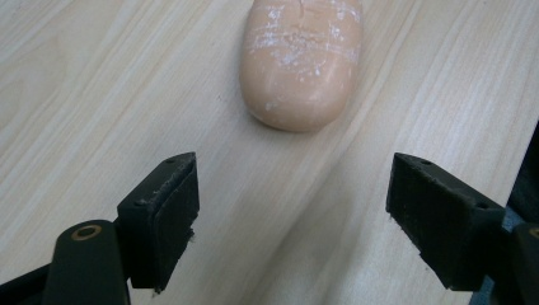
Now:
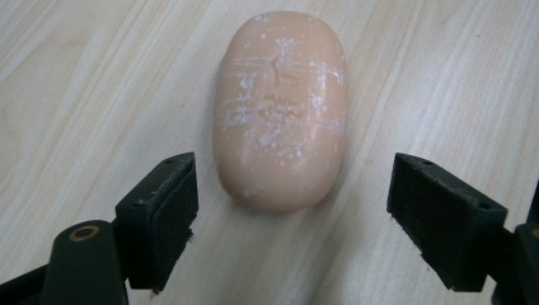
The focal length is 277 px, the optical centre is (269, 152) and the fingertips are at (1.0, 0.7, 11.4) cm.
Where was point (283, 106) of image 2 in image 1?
[306, 33]
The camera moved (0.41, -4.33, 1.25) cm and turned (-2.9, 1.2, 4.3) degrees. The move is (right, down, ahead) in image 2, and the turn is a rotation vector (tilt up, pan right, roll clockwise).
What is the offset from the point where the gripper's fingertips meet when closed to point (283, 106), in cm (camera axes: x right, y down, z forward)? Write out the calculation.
Same point in image 1: (306, 33)
Lens distortion: small
Without the rotation = (306, 33) rotated by (2.9, -1.2, -4.3) degrees = (291, 14)
Shift in y = 14 - 106 = -92 px
Pixels from centre = 14 - 152 = -138 px
Depth = (focal length × move down - pixels from centre × move ahead) / shift = (277 × (-4.33) - (-138) × 1.25) / (-92) = (-1199.41 - (-172.5)) / (-92) = -1026.91 / (-92) = 11.2 cm
Right of the camera = (x - centre x) × depth / focal length = (283 - 269) × 11.2 / 277 = 0.6 cm
Down from the camera = (y - centre y) × depth / focal length = (106 - 152) × 11.2 / 277 = -1.9 cm
Offset = (right, down, depth) - fingertips = (0.6, -1.9, 11.2) - (1.0, 0.7, 11.4) = (-0.4, -2.6, -0.2) cm
Between the fingers? no
